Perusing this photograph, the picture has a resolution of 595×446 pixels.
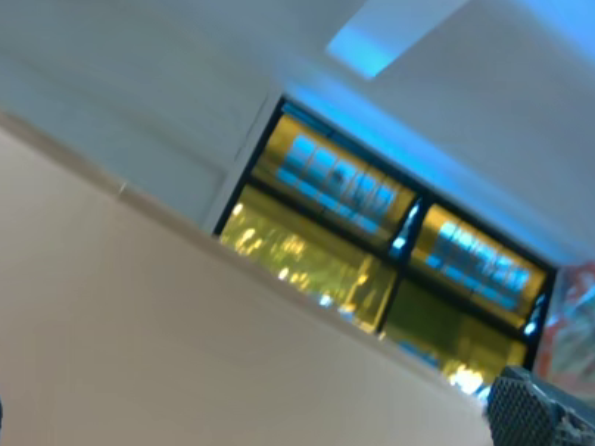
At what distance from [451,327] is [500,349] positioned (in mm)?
311

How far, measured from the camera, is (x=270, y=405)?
0.77 metres

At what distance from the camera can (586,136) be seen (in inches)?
85.60

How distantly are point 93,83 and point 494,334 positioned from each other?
235.2cm

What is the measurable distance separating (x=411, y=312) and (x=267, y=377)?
182.6cm

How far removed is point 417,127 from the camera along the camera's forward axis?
2.32 metres

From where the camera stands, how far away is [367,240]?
96.63 inches

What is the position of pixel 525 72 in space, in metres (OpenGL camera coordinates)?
(0.921, 0.614, -2.046)

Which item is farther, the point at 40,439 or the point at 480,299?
the point at 480,299

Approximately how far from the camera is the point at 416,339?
8.087ft

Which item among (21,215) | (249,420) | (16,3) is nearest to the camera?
(21,215)

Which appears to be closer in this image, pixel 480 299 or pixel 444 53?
pixel 444 53

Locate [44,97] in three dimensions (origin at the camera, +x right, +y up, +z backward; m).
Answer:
(-1.073, 0.534, -1.927)

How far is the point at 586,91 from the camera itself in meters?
2.05

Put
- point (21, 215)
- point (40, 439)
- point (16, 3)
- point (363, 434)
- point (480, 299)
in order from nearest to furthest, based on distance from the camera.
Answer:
point (40, 439) → point (21, 215) → point (363, 434) → point (16, 3) → point (480, 299)

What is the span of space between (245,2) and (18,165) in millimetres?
1659

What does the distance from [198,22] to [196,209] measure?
2.893ft

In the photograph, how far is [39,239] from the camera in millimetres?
672

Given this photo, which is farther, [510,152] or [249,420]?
[510,152]

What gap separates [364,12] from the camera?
1747 millimetres

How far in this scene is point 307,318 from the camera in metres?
0.82

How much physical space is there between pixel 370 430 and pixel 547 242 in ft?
6.98

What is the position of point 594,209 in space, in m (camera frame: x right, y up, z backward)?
(1.399, 0.063, -2.410)
